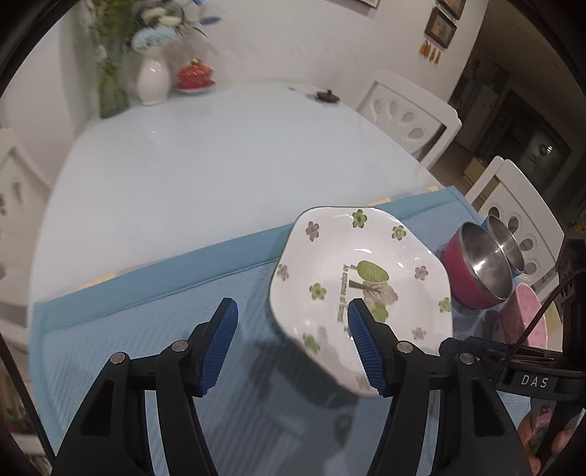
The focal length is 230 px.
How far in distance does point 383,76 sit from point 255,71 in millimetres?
420

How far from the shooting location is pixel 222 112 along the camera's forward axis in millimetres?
404

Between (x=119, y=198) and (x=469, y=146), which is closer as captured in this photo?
(x=119, y=198)

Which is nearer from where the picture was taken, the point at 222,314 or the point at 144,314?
the point at 222,314

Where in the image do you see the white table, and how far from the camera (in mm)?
(205,168), 287 mm

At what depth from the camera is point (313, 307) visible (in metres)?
0.19

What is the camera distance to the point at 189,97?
1.461 feet

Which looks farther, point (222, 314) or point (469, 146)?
point (469, 146)

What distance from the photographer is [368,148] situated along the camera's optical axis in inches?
16.79

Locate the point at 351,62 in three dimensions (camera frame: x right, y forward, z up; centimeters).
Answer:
(23.8, 64.1, 70.7)

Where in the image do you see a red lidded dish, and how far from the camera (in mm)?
[193,74], 408 mm

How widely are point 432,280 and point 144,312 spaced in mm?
281

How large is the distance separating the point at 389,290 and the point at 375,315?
0.112 feet

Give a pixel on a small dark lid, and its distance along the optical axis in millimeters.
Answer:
(327, 95), 568 millimeters

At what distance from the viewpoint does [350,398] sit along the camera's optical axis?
149 millimetres

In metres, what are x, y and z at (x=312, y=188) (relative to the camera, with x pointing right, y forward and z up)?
(0.030, 0.301, 0.077)

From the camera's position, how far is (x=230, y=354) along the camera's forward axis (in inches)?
6.03

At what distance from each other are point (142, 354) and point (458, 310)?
340 mm

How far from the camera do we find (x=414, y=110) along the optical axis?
50.9cm

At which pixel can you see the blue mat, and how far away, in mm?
(154, 329), 148 mm

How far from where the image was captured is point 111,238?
0.644ft

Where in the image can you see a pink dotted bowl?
(527, 318)

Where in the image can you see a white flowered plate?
(361, 293)
